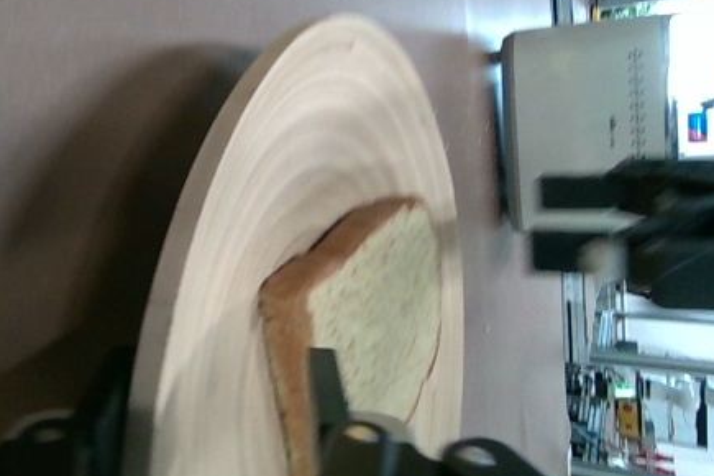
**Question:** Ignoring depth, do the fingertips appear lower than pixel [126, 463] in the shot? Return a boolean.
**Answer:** False

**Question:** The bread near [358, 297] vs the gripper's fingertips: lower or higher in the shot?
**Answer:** Higher

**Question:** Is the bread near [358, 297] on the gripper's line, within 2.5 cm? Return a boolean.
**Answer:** False

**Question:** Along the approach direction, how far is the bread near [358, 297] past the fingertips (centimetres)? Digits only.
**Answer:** 10.2

